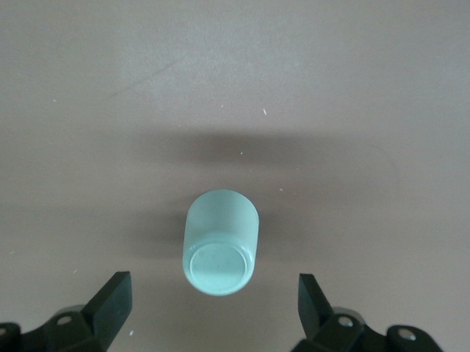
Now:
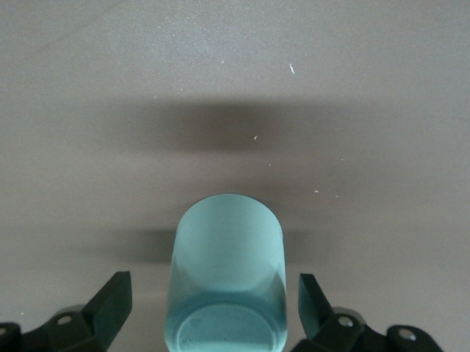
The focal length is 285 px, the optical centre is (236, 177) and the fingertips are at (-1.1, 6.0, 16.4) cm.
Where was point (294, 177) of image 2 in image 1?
[266, 179]
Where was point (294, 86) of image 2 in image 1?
[266, 122]
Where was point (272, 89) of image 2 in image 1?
[252, 123]
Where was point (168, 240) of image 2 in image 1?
[181, 221]
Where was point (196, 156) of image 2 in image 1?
[202, 164]
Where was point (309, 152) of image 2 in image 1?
[276, 164]
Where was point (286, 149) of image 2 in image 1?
[261, 161]
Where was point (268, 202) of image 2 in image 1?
[249, 195]
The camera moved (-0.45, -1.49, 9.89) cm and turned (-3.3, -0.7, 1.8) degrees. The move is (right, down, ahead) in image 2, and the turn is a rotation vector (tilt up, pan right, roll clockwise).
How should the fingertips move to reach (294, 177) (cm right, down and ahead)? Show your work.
Match in image 1: (266, 179)
Lens distortion: small
With the camera's turn undone = (266, 179) rotated by (3.3, 0.7, -1.8) degrees = (269, 162)
Shift in x = 269 − 294 = -25 px
Pixels from centre = 269 − 236 = 33 px
Depth = (focal length × move right − pixels from centre × move ahead) ÷ shift = (285 × (-0.45) − 33 × 9.89) ÷ (-25) = (-128.25 − 326.37) ÷ (-25) = -454.62 ÷ (-25) = 18.2 cm
Right of the camera = (x − centre x) × depth ÷ focal length = (294 − 236) × 18.2 ÷ 285 = 3.7 cm
Down from the camera = (y − centre y) × depth ÷ focal length = (177 − 177) × 18.2 ÷ 285 = 0.0 cm
From the fingertips = (right, down, depth) − fingertips = (3.7, 0.0, 18.2) − (-1.1, 6.0, 16.4) = (4.8, -6.0, 1.8) cm
Would the fingertips close on that exact spot? no
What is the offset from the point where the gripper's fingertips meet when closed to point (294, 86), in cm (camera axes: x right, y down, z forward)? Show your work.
Match in image 1: (266, 122)
Lens distortion: small
With the camera's turn undone = (266, 122) rotated by (3.3, 0.7, -1.8) degrees = (268, 104)
Shift in x = 268 − 294 = -26 px
Pixels from centre = 268 − 236 = 32 px
Depth = (focal length × move right − pixels from centre × move ahead) ÷ shift = (285 × (-0.45) − 32 × 9.89) ÷ (-26) = (-128.25 − 316.48) ÷ (-26) = -444.73 ÷ (-26) = 17.1 cm
Right of the camera = (x − centre x) × depth ÷ focal length = (294 − 236) × 17.1 ÷ 285 = 3.5 cm
Down from the camera = (y − centre y) × depth ÷ focal length = (86 − 177) × 17.1 ÷ 285 = -5.5 cm
From the fingertips = (right, down, depth) − fingertips = (3.5, -5.5, 17.1) − (-1.1, 6.0, 16.4) = (4.6, -11.5, 0.7) cm
Would the fingertips close on that exact spot? no
